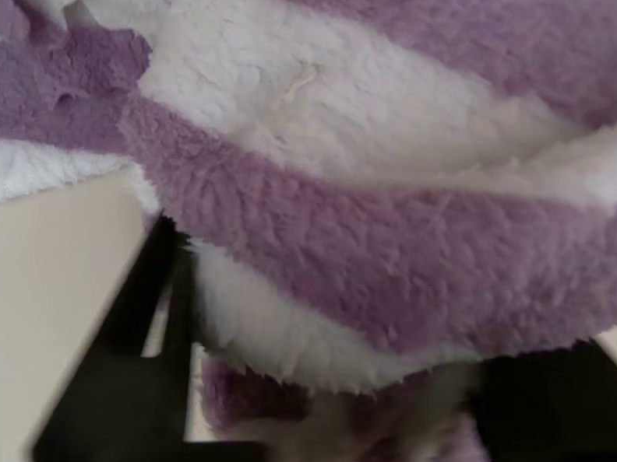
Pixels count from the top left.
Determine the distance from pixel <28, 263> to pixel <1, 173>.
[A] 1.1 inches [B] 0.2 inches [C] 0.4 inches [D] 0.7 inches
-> [A]
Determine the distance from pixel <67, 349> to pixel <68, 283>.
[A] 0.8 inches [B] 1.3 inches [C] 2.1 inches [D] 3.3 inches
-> [A]
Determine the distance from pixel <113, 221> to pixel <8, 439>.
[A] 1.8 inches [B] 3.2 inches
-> [B]
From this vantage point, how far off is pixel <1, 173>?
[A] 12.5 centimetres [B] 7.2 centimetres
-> [A]
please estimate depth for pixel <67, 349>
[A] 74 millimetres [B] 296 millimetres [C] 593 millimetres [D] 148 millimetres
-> [D]
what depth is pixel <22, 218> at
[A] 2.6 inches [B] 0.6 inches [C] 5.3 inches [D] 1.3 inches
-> [C]
